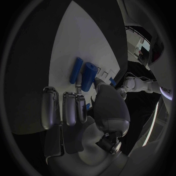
Operator: Estimate how far from the lens the point at [50, 51] is. Round it.
Robot: around 6cm
Operator: Looking at this photo, what's the depth of the point at [126, 48]? Round it.
Robot: around 18cm
Operator: Could you estimate how far the point at [107, 48] is from the camera? Round it.
Robot: around 11cm
Operator: Estimate, in the real 3D scene, the distance from the point at [107, 48] to the point at [113, 73]. Round it.
Robot: around 15cm
Operator: Depth estimate for the point at [65, 59], please. Round it.
Robot: around 8cm
Operator: What distance is the point at [113, 73] from the camera at? Round it.
Robot: around 24cm
Operator: How far does the camera sit from the point at [97, 39]? Round it.
Robot: around 8cm
Operator: how far is the point at [65, 59] from the point at [50, 51] in real life
Round it.
Robot: around 3cm
